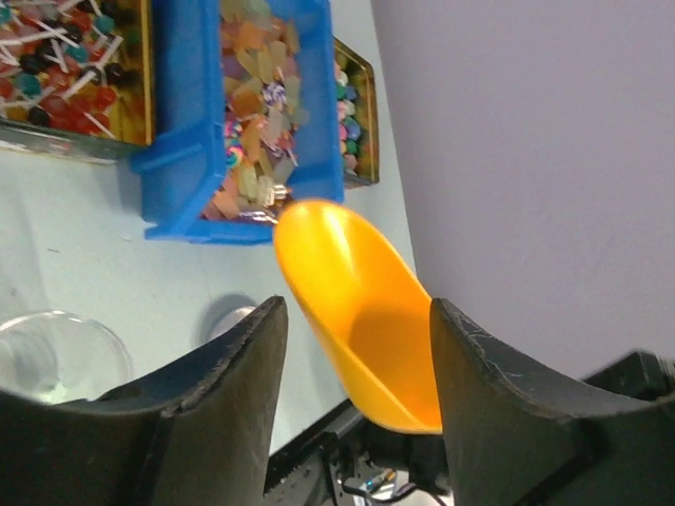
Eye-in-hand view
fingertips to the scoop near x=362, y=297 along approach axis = 2.8 centimeters
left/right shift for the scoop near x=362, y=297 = Right: 0.2 centimeters
